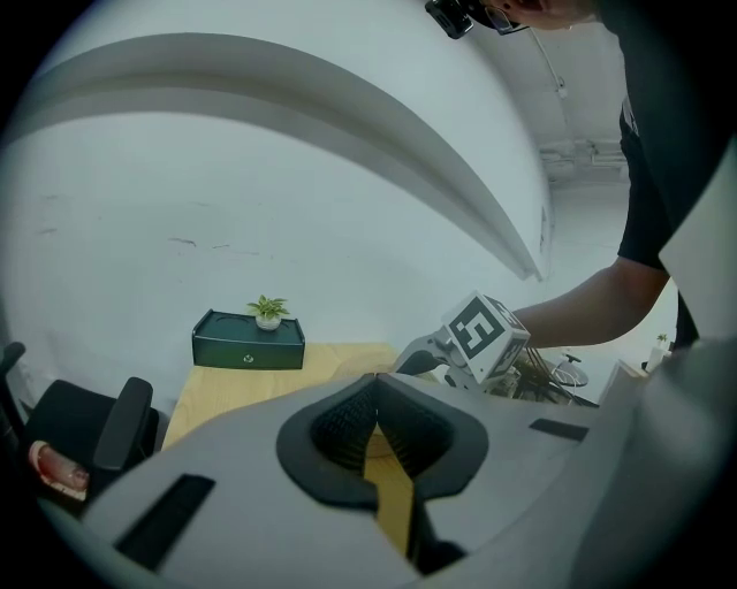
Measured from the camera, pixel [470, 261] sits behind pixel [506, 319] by 75 cm.
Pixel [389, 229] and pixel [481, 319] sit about 49 cm from each other.
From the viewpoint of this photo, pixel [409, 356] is 26 cm away.
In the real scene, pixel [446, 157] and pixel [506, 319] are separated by 65 cm, point to point.
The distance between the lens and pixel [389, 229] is 59 cm.
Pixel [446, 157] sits 51 cm from the camera.
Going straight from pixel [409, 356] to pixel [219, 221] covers 51 cm.
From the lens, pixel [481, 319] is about 17 cm away.
